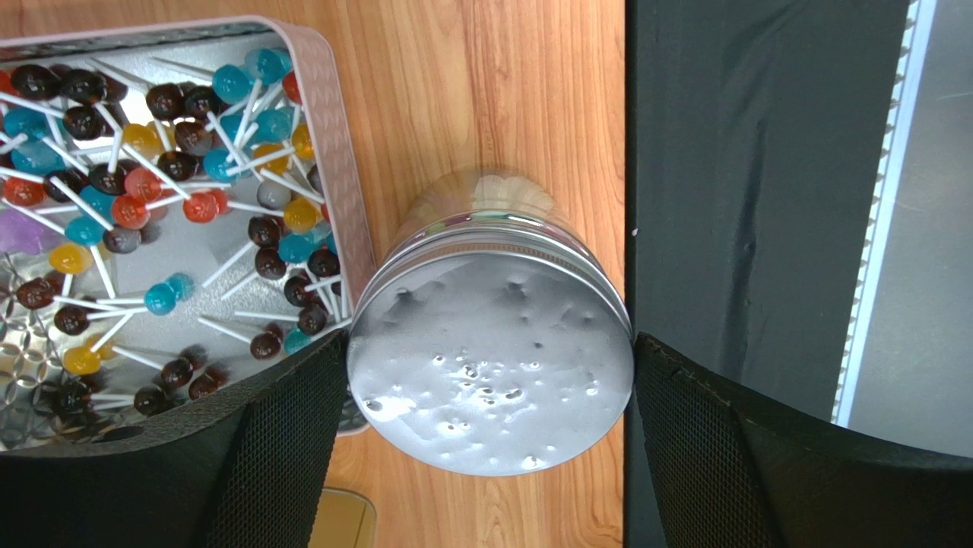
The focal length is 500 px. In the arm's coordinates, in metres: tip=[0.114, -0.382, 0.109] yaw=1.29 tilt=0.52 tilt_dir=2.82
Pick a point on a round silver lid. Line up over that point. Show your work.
Round silver lid: at (491, 367)
Where the gripper would land: (490, 341)
Gap right in the image ≈ 0.000 m
Gap up in the image ≈ 0.001 m
Image right, in the arm's axes = (cos(yaw), sin(yaw)) = (cos(1.29), sin(1.29)) = (0.277, 0.961)
Image up, in the arm's axes = (-sin(yaw), cos(yaw)) = (-0.961, 0.277)
Move = gap right × image right + gap up × image up = 0.000 × (0.277, 0.961) + 0.001 × (-0.961, 0.277) = (-0.001, 0.000) m
New position = tip + move = (0.114, -0.382) + (-0.001, 0.000) = (0.113, -0.382) m
Distance to move = √((-0.001)² + 0.000²) = 0.001 m
Lined up already (within 0.02 m)? 0.001 < 0.02, so yes
